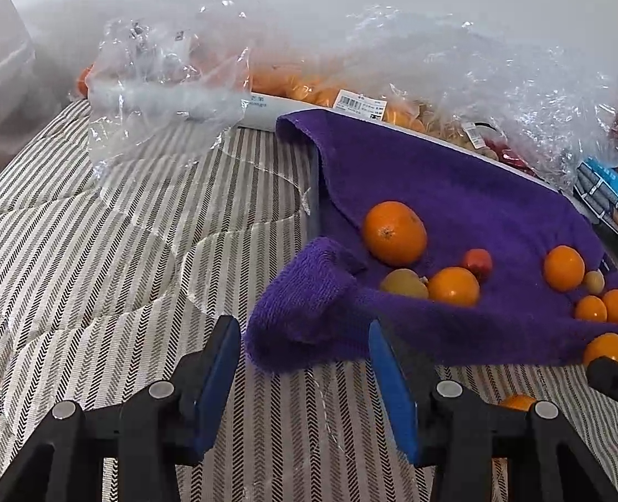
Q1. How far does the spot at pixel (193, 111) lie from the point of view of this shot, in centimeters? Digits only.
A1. 27.1

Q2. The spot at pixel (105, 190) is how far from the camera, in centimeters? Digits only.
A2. 20.2

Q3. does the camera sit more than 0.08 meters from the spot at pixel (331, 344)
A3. yes

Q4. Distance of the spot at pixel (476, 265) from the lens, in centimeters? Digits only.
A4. 21.0

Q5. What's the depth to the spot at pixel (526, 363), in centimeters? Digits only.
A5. 18.0

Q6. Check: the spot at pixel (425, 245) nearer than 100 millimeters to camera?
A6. no

